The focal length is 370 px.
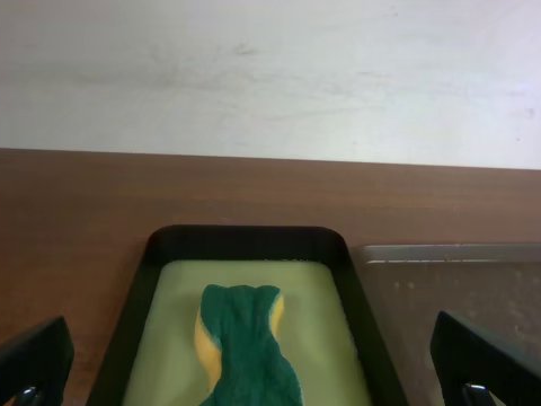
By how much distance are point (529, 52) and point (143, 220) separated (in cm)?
60.0

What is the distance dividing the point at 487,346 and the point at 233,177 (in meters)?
0.50

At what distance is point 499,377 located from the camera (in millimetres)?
72

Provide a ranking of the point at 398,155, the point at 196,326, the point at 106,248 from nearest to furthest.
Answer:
the point at 196,326
the point at 106,248
the point at 398,155

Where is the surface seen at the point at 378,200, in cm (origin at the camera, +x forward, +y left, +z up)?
(52.1, -15.0, 0.4)

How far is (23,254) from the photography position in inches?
14.85

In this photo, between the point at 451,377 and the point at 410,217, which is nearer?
the point at 451,377

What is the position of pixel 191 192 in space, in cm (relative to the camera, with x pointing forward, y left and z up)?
(51.4, 11.3, 1.5)

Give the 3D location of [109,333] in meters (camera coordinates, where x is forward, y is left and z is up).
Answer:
(0.297, 0.134, -0.108)

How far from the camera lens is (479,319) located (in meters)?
0.33

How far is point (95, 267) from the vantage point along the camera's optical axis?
0.37 metres

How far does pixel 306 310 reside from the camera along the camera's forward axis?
328mm

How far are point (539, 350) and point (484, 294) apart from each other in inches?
2.53

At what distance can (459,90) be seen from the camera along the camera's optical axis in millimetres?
578

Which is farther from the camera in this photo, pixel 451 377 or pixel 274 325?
pixel 274 325

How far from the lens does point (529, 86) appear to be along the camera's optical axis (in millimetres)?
575

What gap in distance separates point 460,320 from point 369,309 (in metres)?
0.21

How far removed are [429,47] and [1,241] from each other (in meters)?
0.62

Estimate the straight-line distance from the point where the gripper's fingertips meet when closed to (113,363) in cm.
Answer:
19.0

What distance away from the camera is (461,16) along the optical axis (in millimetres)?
528

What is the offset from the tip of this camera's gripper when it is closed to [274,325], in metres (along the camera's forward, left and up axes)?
(0.194, -0.008, -0.063)

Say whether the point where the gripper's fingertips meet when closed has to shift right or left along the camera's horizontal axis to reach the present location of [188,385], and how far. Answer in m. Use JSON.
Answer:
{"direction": "left", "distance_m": 0.054}

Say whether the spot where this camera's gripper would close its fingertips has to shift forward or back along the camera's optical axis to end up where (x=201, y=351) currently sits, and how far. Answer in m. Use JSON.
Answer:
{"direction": "forward", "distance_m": 0.176}

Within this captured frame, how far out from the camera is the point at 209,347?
26.3 cm

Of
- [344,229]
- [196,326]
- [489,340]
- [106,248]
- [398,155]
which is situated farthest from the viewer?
[398,155]

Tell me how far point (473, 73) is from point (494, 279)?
13.41 inches

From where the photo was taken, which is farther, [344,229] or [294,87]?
[294,87]
